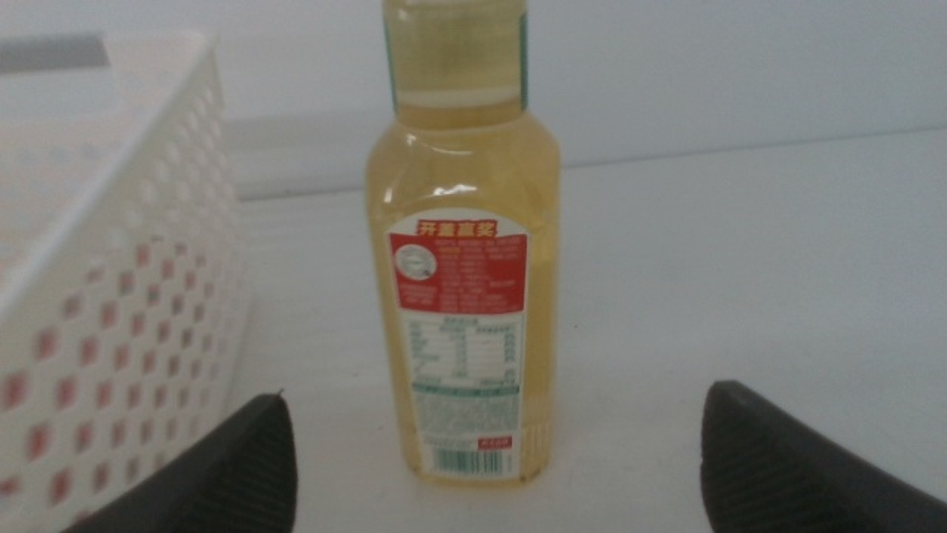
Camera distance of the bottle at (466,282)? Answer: 7.8 in
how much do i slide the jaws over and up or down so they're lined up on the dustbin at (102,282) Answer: left by 4.2 in / up by 0.0 in
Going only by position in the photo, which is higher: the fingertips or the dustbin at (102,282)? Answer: the dustbin at (102,282)
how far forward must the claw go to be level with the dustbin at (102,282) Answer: 2.9 in
